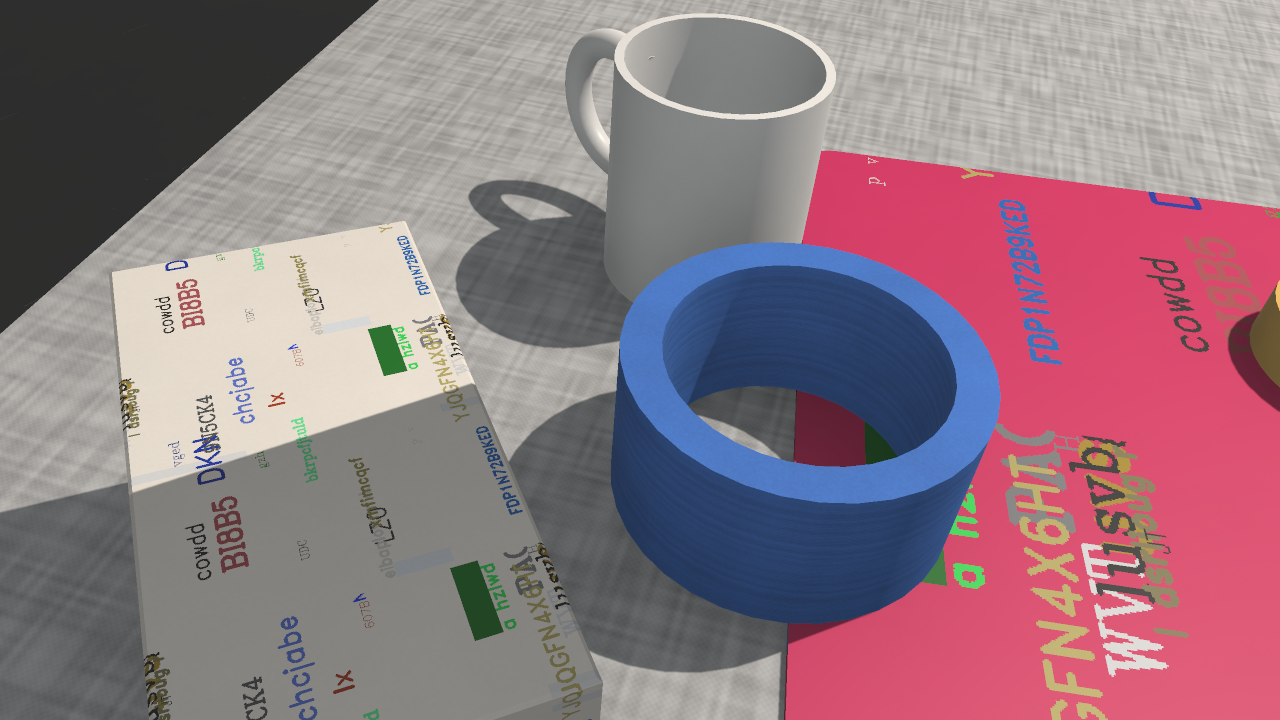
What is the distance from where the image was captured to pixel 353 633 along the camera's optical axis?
0.178 metres

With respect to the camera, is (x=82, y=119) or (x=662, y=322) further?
(x=82, y=119)

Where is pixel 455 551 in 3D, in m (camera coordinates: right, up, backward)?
(-0.034, -0.035, -0.192)

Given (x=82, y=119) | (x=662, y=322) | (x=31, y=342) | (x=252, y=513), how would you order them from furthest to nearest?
(x=82, y=119)
(x=31, y=342)
(x=662, y=322)
(x=252, y=513)

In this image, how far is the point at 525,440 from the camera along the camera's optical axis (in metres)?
0.312

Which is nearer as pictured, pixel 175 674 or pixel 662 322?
pixel 175 674

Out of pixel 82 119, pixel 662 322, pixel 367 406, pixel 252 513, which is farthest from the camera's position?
pixel 82 119

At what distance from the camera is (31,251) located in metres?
1.305

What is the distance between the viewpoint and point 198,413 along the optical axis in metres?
0.212

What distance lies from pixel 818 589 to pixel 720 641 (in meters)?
0.029

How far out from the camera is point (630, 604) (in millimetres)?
273

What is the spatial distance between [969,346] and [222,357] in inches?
7.26

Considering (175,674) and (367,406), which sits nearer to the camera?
(175,674)

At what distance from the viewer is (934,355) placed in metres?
0.285

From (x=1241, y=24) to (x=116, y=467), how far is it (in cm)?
58.5

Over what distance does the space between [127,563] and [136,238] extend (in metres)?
0.144

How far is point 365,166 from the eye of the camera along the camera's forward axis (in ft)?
1.353

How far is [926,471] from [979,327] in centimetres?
13.1

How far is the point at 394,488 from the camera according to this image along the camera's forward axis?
201mm

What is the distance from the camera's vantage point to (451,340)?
0.233 metres

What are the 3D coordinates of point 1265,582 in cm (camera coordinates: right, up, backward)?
(17.1, -6.1, -28.8)

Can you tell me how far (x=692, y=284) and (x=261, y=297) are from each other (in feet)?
0.370

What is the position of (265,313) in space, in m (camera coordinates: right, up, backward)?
(-0.084, 0.010, -0.236)
